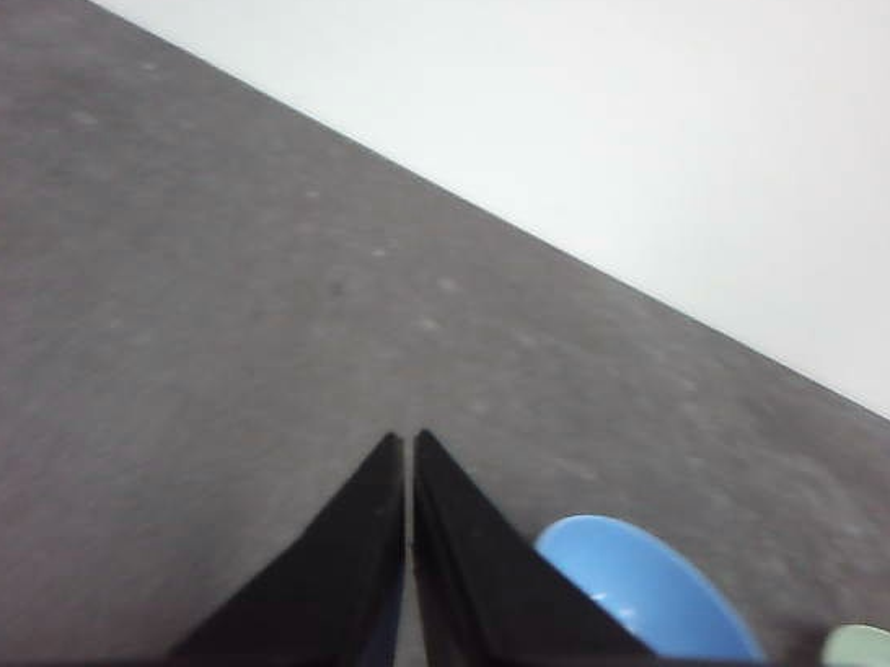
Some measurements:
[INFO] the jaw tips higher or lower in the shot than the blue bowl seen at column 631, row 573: higher
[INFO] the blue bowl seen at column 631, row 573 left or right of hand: right
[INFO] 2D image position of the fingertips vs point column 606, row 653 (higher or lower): higher
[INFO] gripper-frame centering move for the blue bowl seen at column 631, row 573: right 112 mm and down 204 mm
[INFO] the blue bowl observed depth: 380 mm
